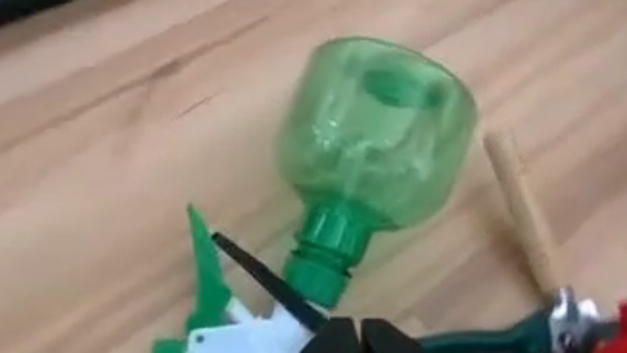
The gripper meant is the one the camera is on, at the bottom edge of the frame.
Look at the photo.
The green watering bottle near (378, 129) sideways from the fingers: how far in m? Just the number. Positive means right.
0.021
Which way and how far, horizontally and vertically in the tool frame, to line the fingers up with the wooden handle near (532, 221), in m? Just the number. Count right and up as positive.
[0.110, -0.046]
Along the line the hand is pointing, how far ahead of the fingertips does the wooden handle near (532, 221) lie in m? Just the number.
0.218
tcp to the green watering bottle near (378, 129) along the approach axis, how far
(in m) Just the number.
0.168
